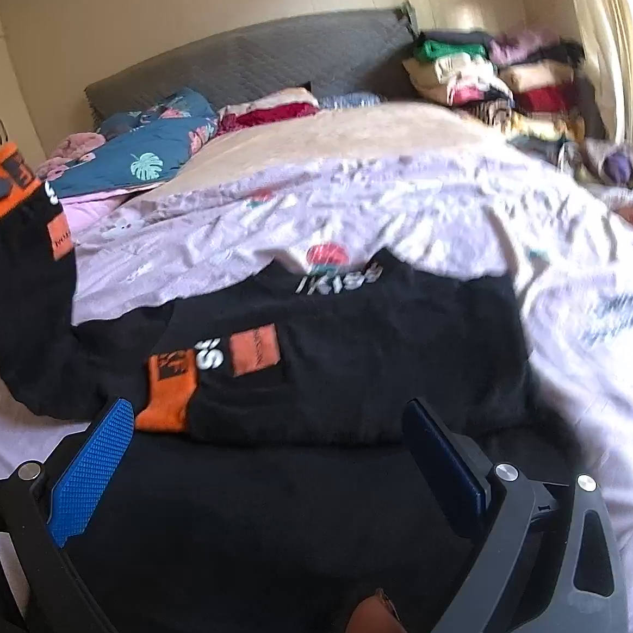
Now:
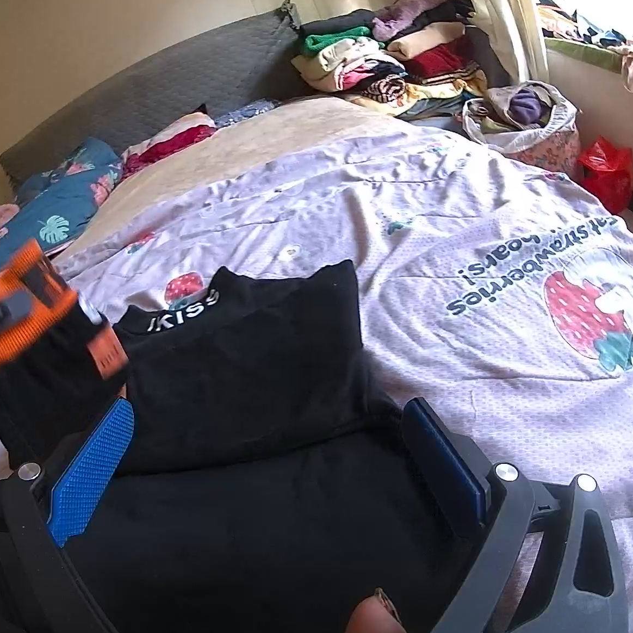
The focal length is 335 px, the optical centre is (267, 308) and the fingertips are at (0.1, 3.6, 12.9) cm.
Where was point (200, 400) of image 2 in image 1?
[374, 372]
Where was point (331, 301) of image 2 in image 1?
[501, 306]
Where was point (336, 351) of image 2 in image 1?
[511, 353]
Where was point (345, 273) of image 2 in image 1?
[508, 283]
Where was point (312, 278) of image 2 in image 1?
[479, 281]
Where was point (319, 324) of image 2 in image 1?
[491, 324]
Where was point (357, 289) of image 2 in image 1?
[515, 300]
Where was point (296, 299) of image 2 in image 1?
[464, 296]
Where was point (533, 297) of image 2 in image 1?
out of view
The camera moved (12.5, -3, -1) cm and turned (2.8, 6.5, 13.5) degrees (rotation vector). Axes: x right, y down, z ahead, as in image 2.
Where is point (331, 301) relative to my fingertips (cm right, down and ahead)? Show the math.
Same point in image 1: (501, 306)
Lens distortion: too large to triangulate
Depth by eye ≈ 28.7 cm
Right of the camera = (x - centre x) * depth / focal length = (331 - 267) * 28.7 / 335 = 5.5 cm
Down from the camera = (y - centre y) * depth / focal length = (301 - 308) * 28.7 / 335 = -0.6 cm
From the fingertips = (right, down, depth) - fingertips = (5.5, -0.6, 28.7) - (0.1, 3.6, 12.9) = (5.4, -4.2, 15.8) cm
Between the fingers? no
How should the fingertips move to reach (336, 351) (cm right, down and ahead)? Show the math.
Same point in image 1: (511, 353)
Lens distortion: too large to triangulate
Depth by eye ≈ 24.9 cm
Right of the camera ≈ 5.3 cm
Down from the camera ≈ 3.3 cm
From the fingertips = (right, down, depth) - fingertips = (5.3, 3.3, 24.9) - (0.1, 3.6, 12.9) = (5.2, -0.3, 12.0) cm
Between the fingers? no
